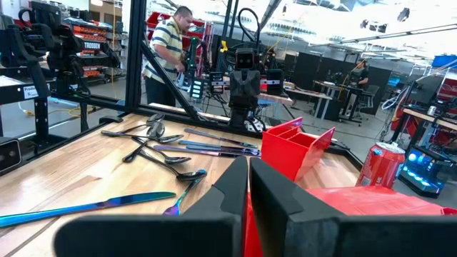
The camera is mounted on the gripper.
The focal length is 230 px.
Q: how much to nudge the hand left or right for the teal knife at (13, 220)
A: Left by 0.276m.
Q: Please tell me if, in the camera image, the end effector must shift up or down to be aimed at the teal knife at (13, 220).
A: Down.
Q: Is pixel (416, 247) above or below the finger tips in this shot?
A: Below.
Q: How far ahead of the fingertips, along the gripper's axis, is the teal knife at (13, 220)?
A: Roughly 0.131m.
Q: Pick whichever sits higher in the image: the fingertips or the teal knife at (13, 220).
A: The fingertips.
